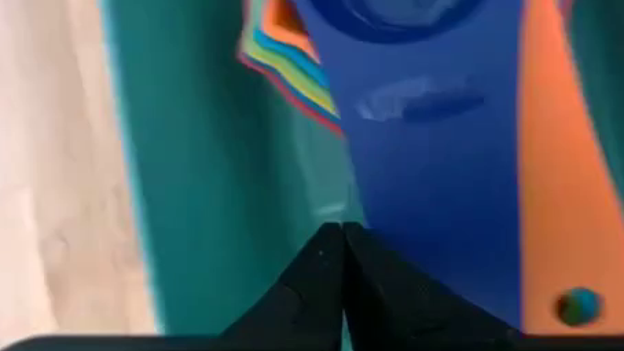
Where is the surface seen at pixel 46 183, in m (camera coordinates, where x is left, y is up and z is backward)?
(0.136, -0.004, -0.222)

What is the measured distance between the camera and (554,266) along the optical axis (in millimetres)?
99

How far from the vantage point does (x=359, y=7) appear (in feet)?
0.35

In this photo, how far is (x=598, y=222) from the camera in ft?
0.32

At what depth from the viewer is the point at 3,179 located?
23.0 centimetres

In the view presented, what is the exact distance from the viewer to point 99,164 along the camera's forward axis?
21.3 centimetres

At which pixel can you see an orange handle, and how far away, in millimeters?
[572, 196], 96 millimeters

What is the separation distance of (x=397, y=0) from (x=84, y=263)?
0.19 meters

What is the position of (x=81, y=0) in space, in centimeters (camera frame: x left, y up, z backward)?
(11.3, 8.6, -21.3)

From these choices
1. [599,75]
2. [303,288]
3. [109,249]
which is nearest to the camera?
[303,288]

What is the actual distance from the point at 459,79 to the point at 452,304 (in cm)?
5.1

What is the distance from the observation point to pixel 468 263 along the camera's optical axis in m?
0.10

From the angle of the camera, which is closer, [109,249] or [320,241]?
[320,241]

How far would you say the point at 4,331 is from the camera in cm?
23.3

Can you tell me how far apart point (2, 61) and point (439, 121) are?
236mm

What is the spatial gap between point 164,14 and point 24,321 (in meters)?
0.19

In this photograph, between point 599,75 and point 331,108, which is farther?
point 599,75

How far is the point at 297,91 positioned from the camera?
118mm
